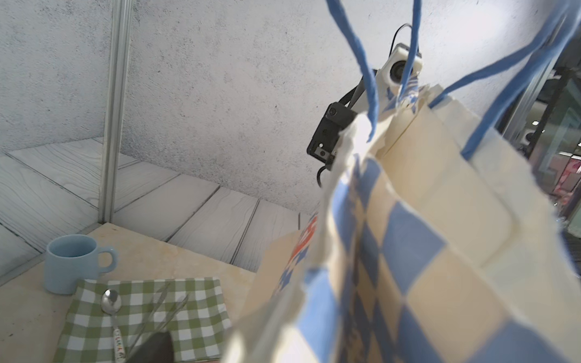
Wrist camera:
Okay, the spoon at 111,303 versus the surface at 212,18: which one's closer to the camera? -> That would be the spoon at 111,303.
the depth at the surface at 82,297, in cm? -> It's 51.5 centimeters away.
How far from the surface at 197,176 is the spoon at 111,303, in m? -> About 0.375 meters, straight-line.
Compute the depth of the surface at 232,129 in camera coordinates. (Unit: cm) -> About 76.0 centimeters.
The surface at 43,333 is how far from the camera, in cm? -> Approximately 45.7 centimeters.
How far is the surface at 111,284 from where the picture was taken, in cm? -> Looks like 57.2 centimeters.
